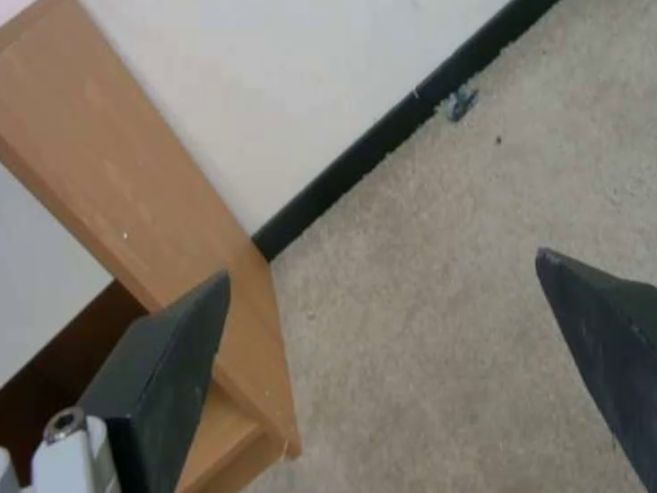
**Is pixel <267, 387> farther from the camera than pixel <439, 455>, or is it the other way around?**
pixel <267, 387>

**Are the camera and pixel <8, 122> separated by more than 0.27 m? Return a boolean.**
true

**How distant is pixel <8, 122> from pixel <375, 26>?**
approx. 0.506 m

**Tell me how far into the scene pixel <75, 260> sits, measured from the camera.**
approx. 0.390 m

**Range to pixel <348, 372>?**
approx. 0.580 m

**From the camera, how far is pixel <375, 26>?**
approx. 0.687 m

